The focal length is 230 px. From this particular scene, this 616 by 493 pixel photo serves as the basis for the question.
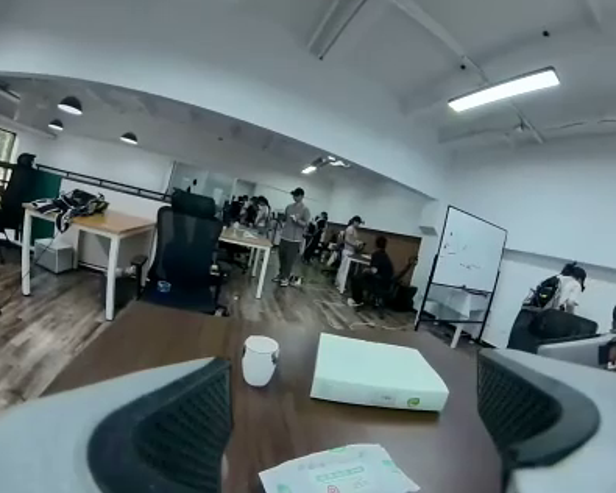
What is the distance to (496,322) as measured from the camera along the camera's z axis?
8.423ft

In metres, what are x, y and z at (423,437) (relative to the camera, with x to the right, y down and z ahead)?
(0.223, 0.410, 0.374)

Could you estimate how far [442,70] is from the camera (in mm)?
2300

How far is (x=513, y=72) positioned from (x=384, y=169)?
2.19 meters

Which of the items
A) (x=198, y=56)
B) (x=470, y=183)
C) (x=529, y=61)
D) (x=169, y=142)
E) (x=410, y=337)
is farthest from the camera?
(x=169, y=142)

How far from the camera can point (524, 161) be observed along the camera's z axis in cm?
241.5

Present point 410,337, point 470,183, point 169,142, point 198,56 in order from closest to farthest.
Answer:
point 410,337 → point 198,56 → point 470,183 → point 169,142

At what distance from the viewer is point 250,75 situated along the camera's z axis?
2.67 metres

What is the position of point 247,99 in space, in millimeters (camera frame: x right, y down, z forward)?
(-826, -1840, 2713)

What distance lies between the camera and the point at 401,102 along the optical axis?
10.847ft

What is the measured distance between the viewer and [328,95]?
9.770 feet

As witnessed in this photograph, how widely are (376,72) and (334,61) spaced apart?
0.64m

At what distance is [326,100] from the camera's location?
117.58 inches

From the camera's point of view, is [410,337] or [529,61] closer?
[410,337]

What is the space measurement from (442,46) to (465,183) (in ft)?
7.58

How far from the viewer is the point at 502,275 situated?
2.61 metres

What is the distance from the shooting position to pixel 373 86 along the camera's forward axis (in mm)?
3142

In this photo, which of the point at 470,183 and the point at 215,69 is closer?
the point at 215,69

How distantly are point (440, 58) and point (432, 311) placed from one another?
3771 millimetres

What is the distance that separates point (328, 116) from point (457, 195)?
2584mm

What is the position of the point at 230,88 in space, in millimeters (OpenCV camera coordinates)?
(-1044, -1955, 2631)

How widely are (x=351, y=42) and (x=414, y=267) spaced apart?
3.75 meters

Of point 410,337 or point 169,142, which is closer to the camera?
point 410,337
